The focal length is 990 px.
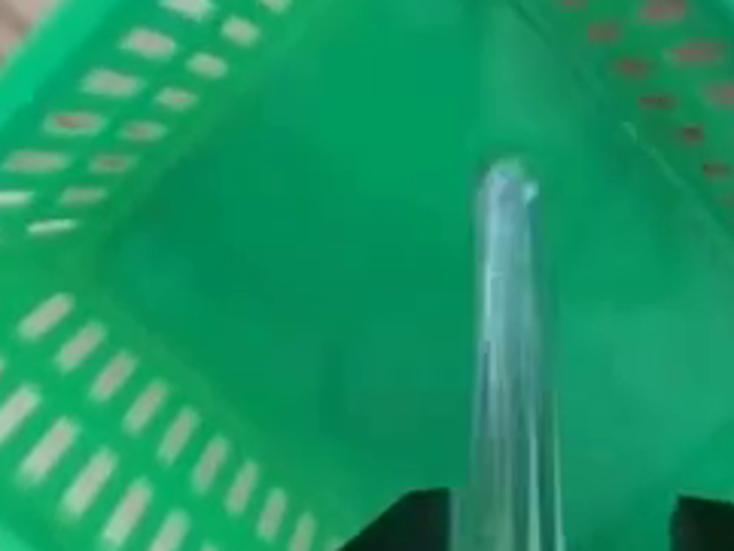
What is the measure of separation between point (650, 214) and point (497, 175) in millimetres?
28

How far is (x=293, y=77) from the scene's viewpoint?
166 mm

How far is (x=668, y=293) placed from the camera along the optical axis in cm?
17.4

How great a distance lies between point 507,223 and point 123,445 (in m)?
0.072

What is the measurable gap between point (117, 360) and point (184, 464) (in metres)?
0.021

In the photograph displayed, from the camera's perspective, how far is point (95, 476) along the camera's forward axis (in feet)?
0.475

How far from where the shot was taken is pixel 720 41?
11.5cm

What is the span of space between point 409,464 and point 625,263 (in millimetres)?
53

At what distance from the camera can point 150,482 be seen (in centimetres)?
15.2

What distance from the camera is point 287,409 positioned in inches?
7.03

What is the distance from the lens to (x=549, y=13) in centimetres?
15.8

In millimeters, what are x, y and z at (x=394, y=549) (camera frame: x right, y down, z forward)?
(3, 24, 86)

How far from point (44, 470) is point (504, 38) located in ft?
0.319

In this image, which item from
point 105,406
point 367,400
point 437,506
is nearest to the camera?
point 437,506

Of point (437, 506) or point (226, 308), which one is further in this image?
point (226, 308)

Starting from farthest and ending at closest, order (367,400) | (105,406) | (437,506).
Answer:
(367,400)
(105,406)
(437,506)

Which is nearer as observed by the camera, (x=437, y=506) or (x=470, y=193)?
(x=437, y=506)

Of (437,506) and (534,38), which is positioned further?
(534,38)

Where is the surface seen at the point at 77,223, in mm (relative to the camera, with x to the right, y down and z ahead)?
(-45, -8, 163)

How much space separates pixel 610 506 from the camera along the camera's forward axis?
18.3cm

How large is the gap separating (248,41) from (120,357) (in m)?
0.056

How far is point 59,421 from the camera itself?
14.7 centimetres

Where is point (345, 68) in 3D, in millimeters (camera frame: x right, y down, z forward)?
(-3, -34, 166)
